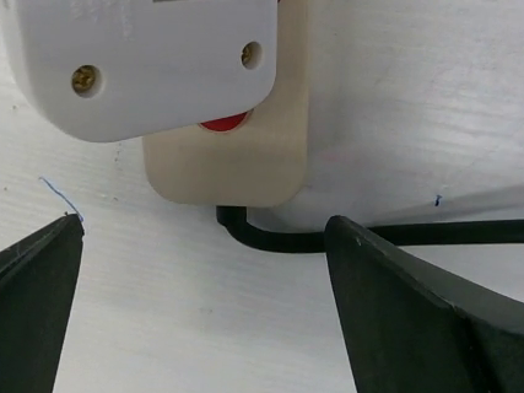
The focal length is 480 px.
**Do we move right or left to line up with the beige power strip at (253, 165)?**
Right, as far as I can tell.

